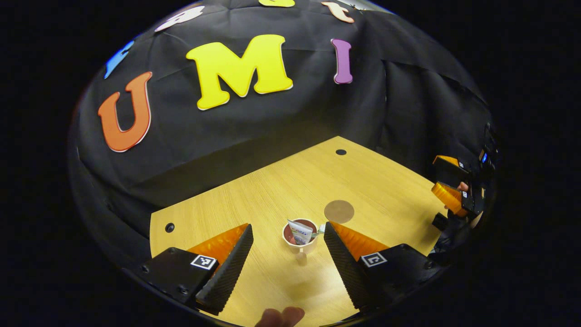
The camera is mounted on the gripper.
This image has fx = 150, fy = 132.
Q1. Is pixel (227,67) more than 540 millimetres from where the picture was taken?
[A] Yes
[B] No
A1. [B]

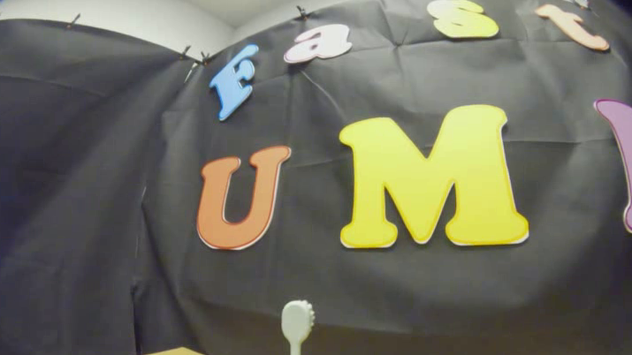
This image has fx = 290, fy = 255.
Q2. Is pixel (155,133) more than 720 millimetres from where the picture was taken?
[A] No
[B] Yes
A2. [B]

